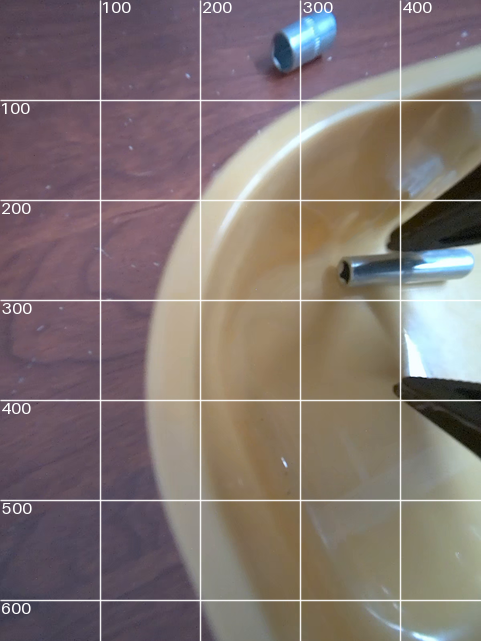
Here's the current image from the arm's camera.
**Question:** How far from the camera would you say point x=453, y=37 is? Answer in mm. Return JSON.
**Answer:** {"value_mm": 128}

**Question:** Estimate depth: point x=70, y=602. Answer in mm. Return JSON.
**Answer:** {"value_mm": 89}

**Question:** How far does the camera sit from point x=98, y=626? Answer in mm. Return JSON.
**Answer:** {"value_mm": 89}

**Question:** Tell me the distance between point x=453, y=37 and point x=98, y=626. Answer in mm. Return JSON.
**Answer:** {"value_mm": 281}

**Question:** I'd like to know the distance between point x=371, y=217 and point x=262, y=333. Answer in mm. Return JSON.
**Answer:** {"value_mm": 63}

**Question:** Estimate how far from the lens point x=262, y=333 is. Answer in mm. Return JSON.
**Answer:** {"value_mm": 100}

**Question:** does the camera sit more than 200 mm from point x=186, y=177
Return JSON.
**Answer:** {"value": false}

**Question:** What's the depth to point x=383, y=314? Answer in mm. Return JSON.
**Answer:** {"value_mm": 106}

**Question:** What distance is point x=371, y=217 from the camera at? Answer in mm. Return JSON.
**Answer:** {"value_mm": 108}

